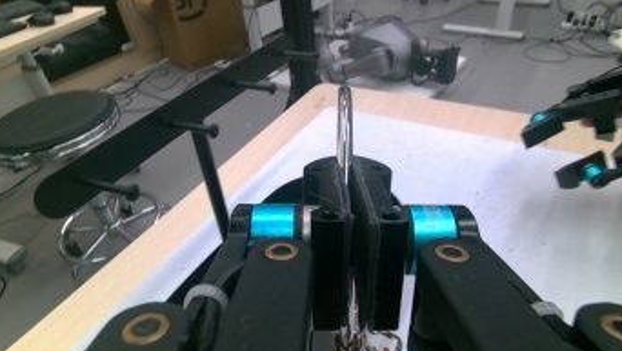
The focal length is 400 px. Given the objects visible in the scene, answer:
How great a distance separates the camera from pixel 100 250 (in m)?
1.242

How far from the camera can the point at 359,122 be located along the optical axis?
23.28 inches

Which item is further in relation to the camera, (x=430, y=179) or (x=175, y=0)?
(x=175, y=0)

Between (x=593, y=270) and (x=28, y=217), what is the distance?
1751mm

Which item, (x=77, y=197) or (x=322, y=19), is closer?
(x=77, y=197)

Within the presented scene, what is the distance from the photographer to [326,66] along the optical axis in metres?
2.060

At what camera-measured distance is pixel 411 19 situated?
285.5 cm

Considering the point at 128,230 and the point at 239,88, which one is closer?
the point at 239,88

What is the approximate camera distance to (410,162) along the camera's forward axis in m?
0.500

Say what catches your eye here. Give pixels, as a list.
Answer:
- key ring (342, 131)

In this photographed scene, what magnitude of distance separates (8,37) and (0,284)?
30.04 inches

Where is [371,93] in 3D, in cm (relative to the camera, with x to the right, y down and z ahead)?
(10.6, -14.3, 69.6)

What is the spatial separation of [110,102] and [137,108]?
3.962 feet

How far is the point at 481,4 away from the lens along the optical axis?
9.781ft

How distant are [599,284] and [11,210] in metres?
1.857

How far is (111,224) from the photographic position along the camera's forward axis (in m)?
1.218

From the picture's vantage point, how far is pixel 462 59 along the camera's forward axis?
2226mm

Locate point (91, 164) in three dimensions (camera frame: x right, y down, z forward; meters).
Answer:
(-0.121, -0.006, 0.216)
